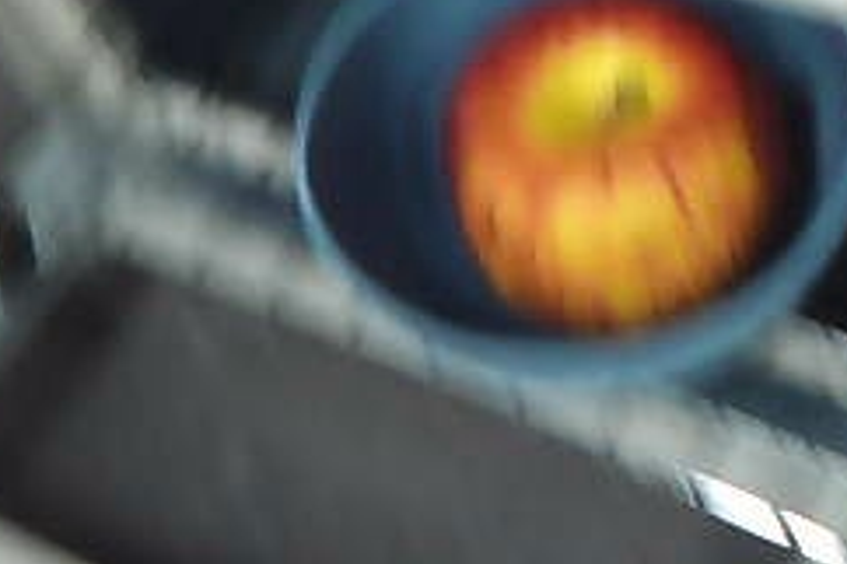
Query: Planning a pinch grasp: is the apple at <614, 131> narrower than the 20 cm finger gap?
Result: yes
